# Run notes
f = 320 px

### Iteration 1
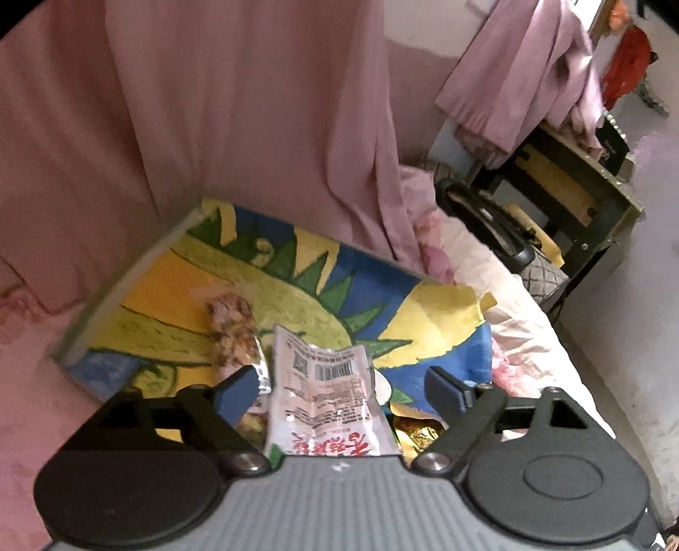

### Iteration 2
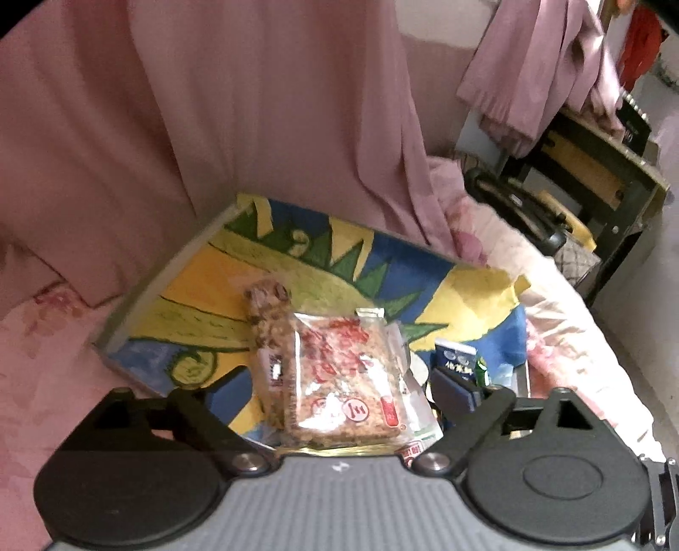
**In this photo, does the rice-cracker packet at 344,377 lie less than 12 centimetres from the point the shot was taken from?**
No

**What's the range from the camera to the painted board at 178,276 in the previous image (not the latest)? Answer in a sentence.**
Measured from the camera, the painted board at 178,276 in the previous image (not the latest) is 27.7 centimetres away.

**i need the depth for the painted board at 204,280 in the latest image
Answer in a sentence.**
From the look of it, the painted board at 204,280 in the latest image is 28.8 centimetres from the camera.

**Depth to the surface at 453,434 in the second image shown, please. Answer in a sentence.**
The z-distance from the camera to the surface at 453,434 in the second image shown is 7.0 centimetres.

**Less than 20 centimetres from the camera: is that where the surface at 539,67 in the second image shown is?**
No

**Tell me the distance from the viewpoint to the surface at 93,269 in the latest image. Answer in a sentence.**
Looking through the camera, the surface at 93,269 in the latest image is about 25.1 centimetres away.

